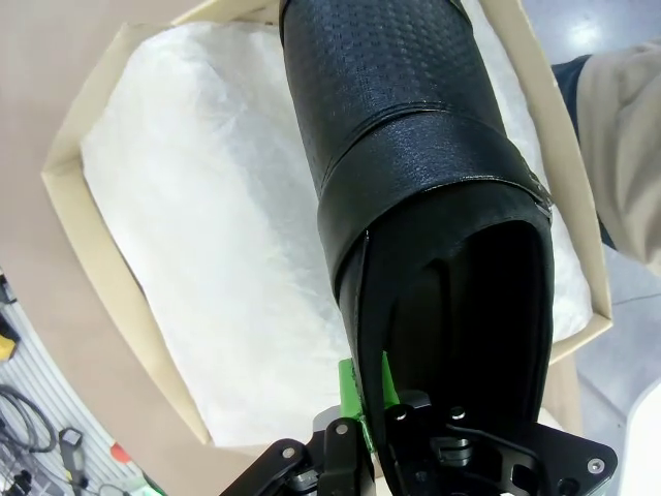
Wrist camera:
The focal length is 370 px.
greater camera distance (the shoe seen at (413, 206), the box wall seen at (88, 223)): The box wall.
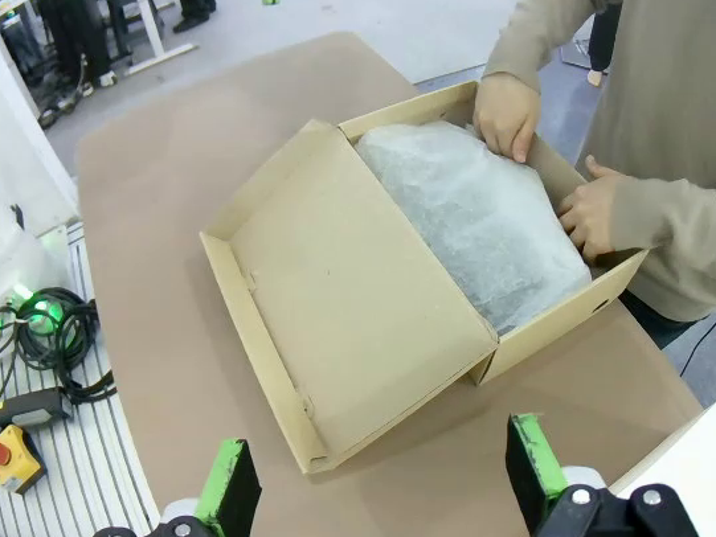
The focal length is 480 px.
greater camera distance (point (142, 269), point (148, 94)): Point (148, 94).
